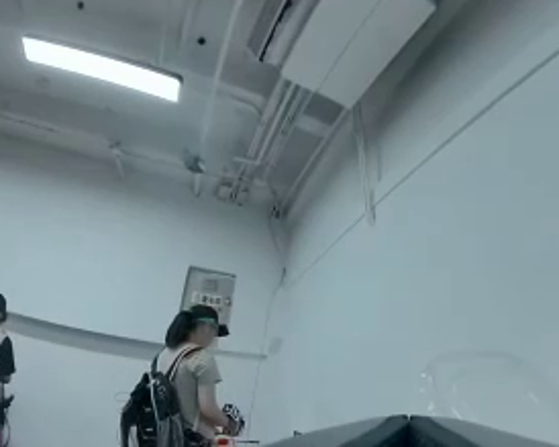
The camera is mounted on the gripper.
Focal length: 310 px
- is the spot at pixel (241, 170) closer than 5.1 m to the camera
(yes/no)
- yes
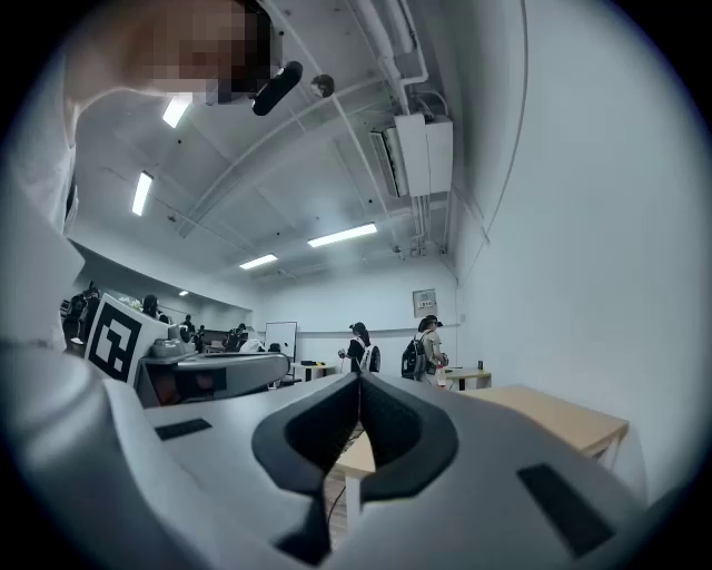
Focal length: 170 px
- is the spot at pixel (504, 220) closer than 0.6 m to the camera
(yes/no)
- no
